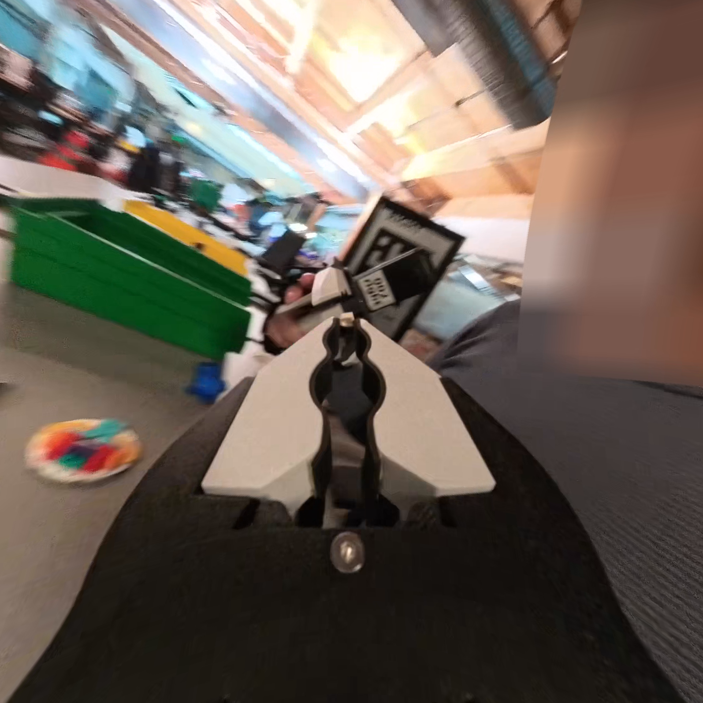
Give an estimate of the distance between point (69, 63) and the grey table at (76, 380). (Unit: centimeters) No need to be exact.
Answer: 687
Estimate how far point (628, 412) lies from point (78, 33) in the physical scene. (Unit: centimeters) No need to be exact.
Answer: 741
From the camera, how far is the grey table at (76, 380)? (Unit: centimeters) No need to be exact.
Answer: 28
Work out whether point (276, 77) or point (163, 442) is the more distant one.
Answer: point (276, 77)
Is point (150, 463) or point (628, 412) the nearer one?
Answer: point (628, 412)
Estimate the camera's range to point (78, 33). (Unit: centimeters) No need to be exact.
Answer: 426
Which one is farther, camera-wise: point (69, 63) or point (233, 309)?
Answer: point (69, 63)
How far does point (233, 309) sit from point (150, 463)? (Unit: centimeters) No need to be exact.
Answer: 24
